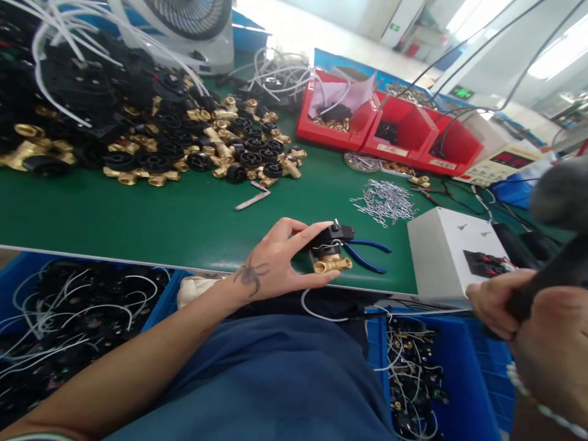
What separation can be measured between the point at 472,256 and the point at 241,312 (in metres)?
0.36

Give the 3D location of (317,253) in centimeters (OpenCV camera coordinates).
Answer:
(2.9, 5.4, 23.1)

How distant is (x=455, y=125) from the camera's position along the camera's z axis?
568 millimetres

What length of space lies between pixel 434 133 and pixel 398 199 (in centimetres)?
23.9

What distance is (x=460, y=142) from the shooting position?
532mm

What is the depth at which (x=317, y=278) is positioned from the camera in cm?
20.3

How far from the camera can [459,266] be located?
25.1 cm

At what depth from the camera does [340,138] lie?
451 mm

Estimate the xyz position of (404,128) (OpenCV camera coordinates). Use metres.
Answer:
(0.315, -0.345, 0.547)

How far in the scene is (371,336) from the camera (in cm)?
71.8

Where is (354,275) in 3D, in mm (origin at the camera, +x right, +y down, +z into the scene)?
(94, 116, 290)

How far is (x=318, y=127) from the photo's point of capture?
44.0cm

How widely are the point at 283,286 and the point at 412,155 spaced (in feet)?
1.71

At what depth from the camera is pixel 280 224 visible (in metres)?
0.22

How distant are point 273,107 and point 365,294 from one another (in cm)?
65.1

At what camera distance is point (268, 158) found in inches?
13.82

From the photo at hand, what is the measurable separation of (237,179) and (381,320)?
0.82m
